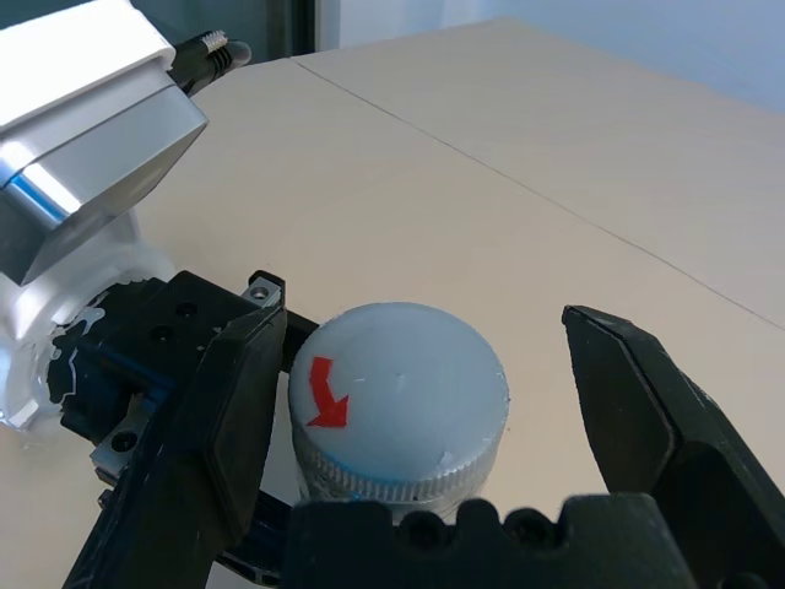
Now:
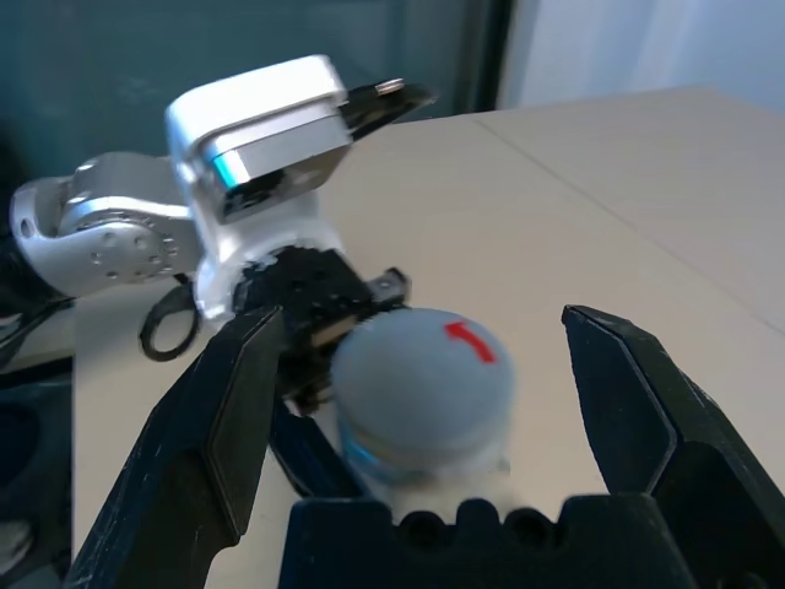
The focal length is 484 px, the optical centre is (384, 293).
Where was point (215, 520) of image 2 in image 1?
on the gripper
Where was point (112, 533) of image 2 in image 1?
on the gripper
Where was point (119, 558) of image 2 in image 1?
on the gripper
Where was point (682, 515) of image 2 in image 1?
on the gripper
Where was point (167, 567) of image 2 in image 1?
on the gripper
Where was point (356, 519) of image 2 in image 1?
on the gripper
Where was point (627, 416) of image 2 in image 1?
on the gripper
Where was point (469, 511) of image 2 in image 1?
on the gripper
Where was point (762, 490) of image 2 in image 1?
on the gripper
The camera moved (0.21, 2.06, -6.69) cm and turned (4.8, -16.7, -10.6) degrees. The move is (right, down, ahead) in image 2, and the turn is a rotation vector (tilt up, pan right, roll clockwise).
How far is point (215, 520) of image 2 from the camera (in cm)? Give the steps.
In image 1: it moves with the camera, so can't triangulate
Depth by eye ≈ 8.4 cm
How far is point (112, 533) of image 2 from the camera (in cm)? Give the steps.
In image 1: it moves with the camera, so can't triangulate
Depth by eye ≈ 6.5 cm
